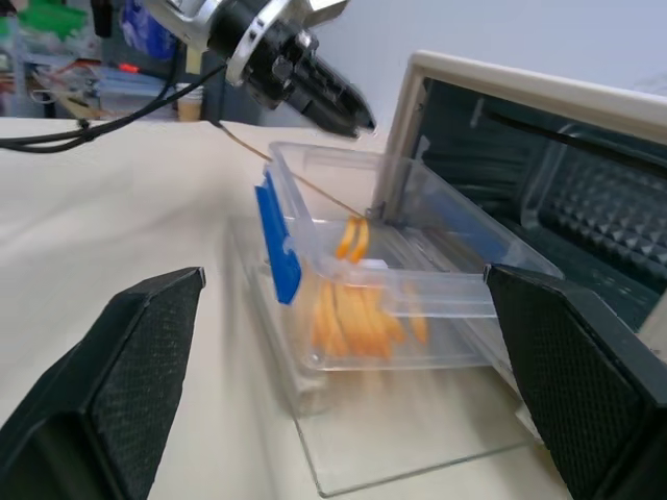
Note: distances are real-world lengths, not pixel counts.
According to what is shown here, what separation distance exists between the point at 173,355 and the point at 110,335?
0.019 metres

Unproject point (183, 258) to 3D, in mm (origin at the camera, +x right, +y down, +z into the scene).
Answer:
(-118, 8, 337)

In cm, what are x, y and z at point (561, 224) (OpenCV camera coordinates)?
(23.7, -2.5, 41.4)

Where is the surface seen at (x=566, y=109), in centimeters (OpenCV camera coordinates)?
(13.4, -7.8, 22.9)

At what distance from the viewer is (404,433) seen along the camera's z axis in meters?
0.225

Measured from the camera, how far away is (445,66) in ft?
0.998

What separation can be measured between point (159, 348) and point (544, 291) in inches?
2.82

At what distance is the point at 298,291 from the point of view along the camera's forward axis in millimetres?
221

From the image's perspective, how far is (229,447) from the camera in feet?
0.659

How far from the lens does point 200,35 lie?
29.2cm

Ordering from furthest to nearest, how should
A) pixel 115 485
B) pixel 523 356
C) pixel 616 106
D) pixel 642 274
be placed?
pixel 642 274, pixel 616 106, pixel 523 356, pixel 115 485

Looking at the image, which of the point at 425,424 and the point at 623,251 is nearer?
the point at 425,424

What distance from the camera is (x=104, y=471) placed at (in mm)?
58

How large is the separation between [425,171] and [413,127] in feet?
0.130

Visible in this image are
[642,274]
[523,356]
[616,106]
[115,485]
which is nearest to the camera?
[115,485]

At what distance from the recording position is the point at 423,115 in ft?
1.163

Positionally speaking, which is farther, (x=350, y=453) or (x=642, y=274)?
(x=642, y=274)

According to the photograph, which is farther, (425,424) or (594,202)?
(594,202)

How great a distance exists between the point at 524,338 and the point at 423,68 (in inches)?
11.70

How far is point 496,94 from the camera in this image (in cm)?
27.6

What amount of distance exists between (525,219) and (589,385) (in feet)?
1.397

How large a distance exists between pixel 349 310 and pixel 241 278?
141 millimetres

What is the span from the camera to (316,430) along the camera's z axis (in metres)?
0.217
